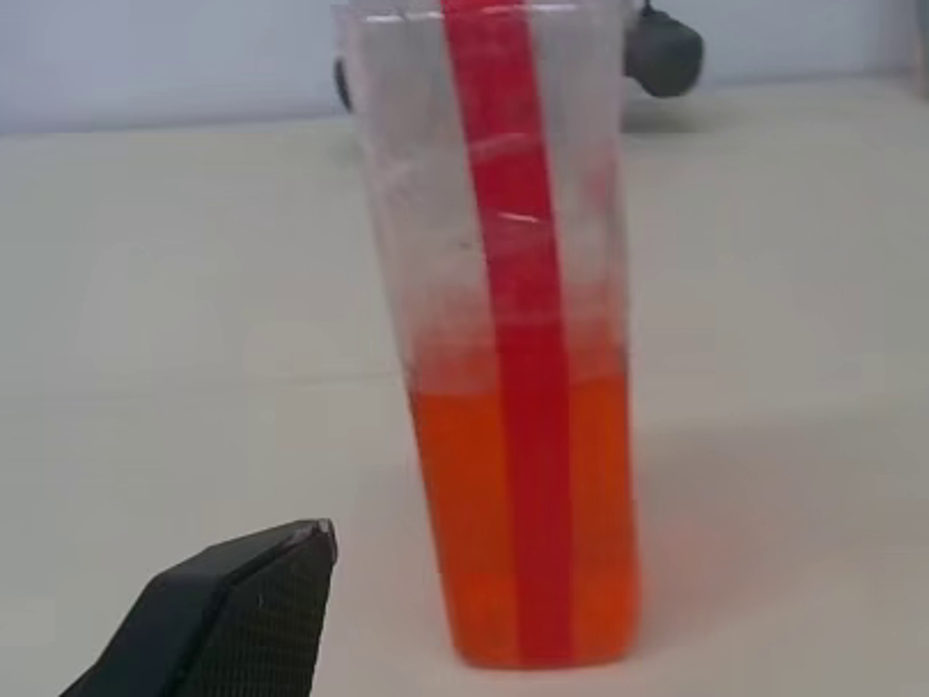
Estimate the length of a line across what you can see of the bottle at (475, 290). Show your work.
True size ≈ 4.0 cm
Endpoints: (388, 293), (624, 287)
Apparent size = sqrt((624 - 388)^2 + (293 - 287)^2) = 236 px
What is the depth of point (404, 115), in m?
0.139
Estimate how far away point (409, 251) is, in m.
0.149
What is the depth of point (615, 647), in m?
0.189
